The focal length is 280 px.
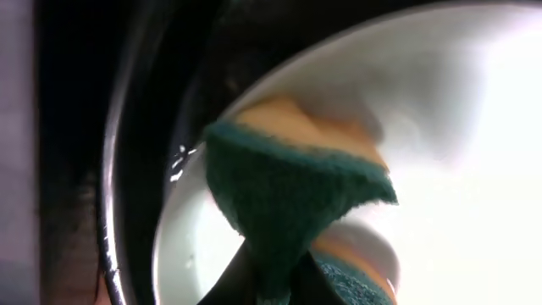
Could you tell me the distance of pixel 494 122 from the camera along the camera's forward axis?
0.300ft

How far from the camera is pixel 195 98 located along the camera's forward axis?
0.089 m

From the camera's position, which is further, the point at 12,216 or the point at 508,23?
the point at 12,216

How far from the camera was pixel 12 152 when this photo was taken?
0.096 m

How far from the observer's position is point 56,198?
0.102 metres

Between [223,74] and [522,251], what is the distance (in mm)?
137

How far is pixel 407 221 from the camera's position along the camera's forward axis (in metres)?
0.107

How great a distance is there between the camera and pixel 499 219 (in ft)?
0.349

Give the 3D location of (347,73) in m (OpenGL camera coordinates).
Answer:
(0.023, 0.025, -0.085)

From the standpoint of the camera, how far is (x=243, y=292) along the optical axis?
0.060 meters

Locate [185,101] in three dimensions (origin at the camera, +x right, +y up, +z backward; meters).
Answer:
(-0.028, 0.017, -0.089)

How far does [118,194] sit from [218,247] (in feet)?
0.139

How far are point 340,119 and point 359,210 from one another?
0.037 m

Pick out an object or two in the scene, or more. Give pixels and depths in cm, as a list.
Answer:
- sponge (295,191): 7.2 cm
- plate (474,169): 9.8 cm

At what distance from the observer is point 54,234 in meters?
0.108

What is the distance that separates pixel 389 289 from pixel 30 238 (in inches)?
5.85
